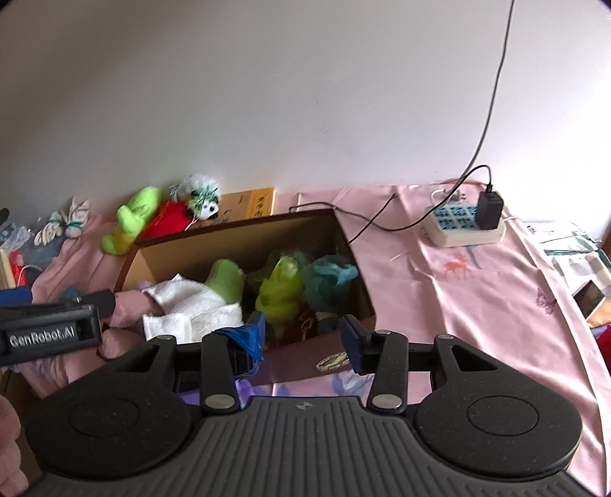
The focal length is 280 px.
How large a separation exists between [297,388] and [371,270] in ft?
0.77

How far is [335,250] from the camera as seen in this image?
1.451 ft

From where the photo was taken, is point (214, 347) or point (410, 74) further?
point (410, 74)

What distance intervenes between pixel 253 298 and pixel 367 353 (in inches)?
13.55

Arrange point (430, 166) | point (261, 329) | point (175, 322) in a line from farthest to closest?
point (430, 166) > point (175, 322) > point (261, 329)

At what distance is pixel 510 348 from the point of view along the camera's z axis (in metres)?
0.32

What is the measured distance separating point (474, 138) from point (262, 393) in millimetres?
713

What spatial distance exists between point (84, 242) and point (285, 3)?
753mm

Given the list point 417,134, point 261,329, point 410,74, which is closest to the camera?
point 261,329

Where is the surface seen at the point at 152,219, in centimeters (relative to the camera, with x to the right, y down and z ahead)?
(-37.2, -6.8, 61.5)

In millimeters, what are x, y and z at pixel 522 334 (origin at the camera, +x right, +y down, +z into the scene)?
(335, 134, 329)

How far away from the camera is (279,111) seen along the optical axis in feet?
1.81

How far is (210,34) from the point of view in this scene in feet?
1.40

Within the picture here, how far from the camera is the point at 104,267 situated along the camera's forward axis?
0.53 m

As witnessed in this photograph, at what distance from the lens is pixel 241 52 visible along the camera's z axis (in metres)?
0.46

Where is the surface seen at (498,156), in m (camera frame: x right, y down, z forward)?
(0.524, -0.247, 0.614)

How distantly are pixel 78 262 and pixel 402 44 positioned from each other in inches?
35.42

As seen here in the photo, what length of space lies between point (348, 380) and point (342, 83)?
542mm

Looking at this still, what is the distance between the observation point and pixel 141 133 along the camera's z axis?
1.813 ft

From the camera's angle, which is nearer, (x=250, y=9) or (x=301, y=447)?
(x=301, y=447)

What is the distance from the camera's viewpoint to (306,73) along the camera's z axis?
0.50 m

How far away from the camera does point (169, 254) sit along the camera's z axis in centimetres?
42.2

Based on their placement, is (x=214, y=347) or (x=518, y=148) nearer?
(x=214, y=347)
